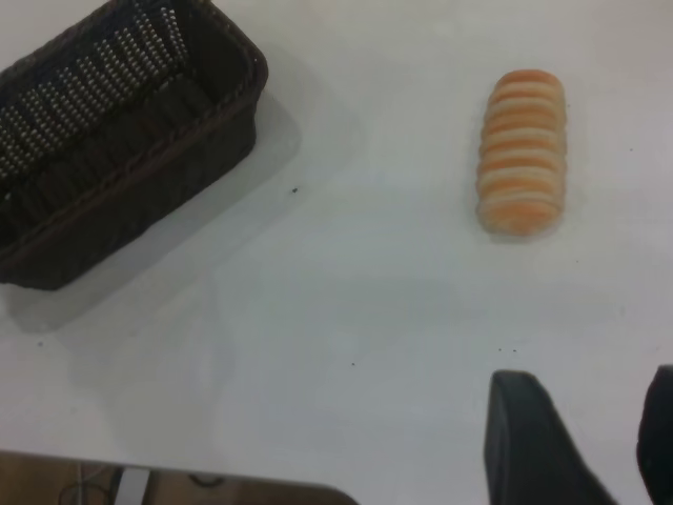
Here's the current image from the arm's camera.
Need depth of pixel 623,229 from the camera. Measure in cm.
Looks like 46.7 centimeters.

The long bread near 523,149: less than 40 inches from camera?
yes

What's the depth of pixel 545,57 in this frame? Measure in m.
Approximately 0.560 meters.

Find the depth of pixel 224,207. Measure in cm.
Somewhere near 56.3 centimeters.

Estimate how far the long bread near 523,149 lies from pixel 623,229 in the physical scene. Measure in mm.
Estimated: 92 millimeters.

